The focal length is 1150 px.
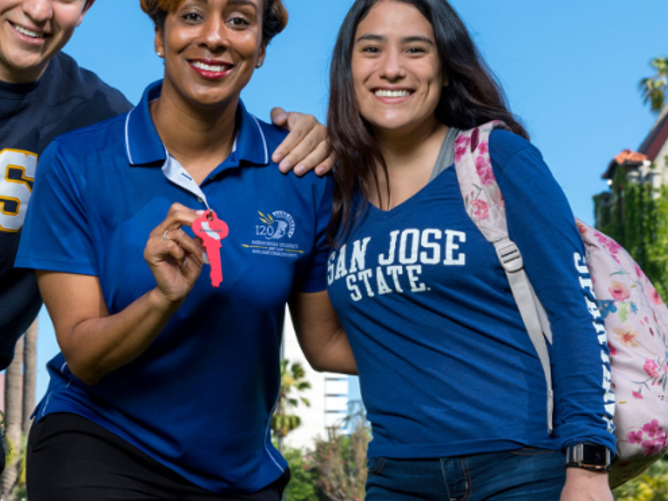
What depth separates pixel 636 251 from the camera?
55148mm

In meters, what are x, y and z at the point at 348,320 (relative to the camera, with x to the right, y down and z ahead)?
(0.04, 0.21, 3.39)

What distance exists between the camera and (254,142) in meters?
3.35

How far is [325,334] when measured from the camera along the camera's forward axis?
11.9 feet

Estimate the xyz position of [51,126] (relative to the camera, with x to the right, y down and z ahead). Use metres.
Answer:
(-0.89, -0.39, 3.57)

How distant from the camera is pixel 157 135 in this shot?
319 cm

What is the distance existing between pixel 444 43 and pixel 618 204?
181ft

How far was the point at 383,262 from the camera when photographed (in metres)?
3.25

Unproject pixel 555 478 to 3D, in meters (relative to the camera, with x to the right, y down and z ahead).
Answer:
(0.58, 0.60, 3.10)

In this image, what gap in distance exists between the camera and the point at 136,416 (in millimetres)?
2987

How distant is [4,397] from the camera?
3144cm

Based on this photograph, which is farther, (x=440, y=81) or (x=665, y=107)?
(x=665, y=107)

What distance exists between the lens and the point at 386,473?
3262mm

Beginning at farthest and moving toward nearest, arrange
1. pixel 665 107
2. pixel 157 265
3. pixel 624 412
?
pixel 665 107
pixel 624 412
pixel 157 265

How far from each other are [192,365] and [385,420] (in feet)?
1.97

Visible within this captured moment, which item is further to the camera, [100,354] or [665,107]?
[665,107]

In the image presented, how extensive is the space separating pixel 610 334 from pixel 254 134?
3.79 ft

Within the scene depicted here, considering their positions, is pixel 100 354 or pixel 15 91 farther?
pixel 15 91

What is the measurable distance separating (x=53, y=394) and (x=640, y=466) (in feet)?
5.44

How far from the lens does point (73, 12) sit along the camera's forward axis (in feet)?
11.4

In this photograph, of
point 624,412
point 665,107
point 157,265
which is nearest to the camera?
point 157,265

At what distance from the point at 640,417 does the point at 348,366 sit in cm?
88

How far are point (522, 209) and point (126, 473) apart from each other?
4.20 feet
